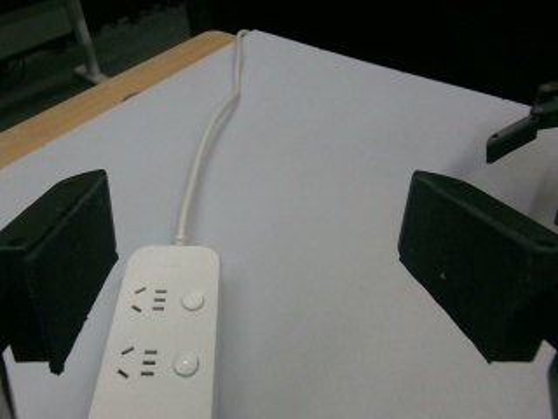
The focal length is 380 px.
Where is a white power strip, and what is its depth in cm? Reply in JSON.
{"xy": [157, 372], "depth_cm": 22.0}
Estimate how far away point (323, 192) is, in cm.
36.1
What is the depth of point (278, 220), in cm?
33.9
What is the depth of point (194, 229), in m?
0.34
